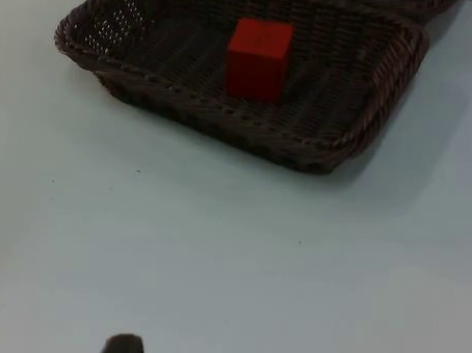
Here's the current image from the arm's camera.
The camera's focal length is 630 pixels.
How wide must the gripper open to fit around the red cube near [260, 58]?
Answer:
2.0 in wide.
